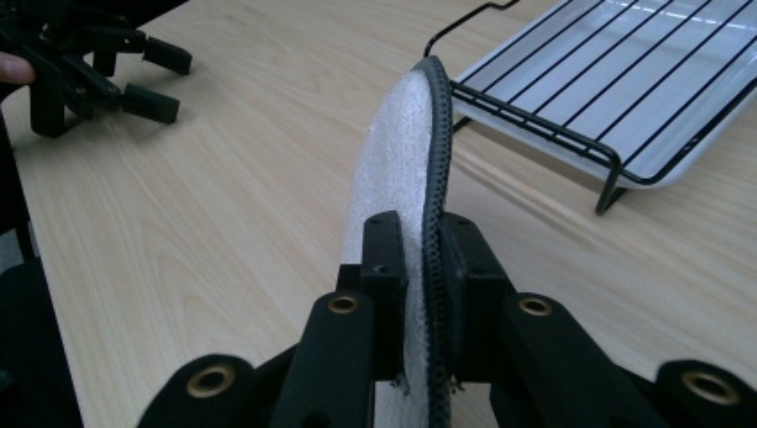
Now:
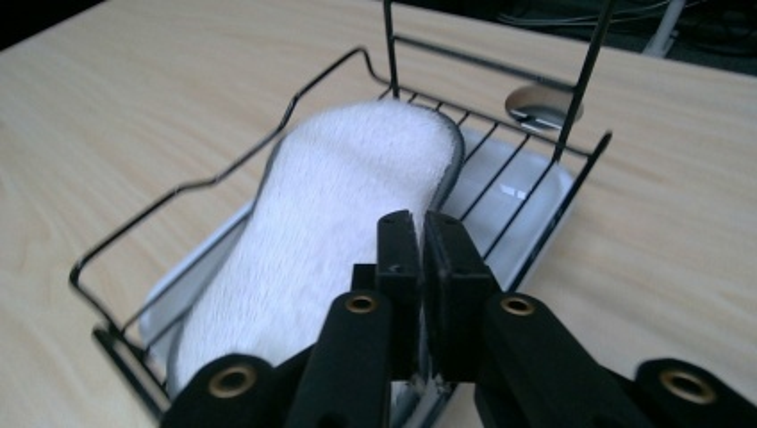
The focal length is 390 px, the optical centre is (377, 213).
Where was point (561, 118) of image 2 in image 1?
out of view
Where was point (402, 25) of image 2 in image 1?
out of view
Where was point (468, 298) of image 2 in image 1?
on the gripper
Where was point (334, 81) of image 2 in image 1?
out of view
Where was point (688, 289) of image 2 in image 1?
out of view
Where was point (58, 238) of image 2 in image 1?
[338, 74]
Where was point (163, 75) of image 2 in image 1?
out of view
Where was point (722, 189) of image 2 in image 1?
out of view
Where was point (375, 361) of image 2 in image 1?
on the gripper
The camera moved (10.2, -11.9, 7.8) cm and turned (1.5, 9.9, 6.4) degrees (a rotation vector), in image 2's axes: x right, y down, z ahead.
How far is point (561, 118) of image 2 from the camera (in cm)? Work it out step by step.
Same point in image 1: out of view, so can't triangulate
Depth by eye ~ 25.0 cm
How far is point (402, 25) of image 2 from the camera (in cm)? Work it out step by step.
Same point in image 1: out of view, so can't triangulate
Depth by eye ~ 34.5 cm
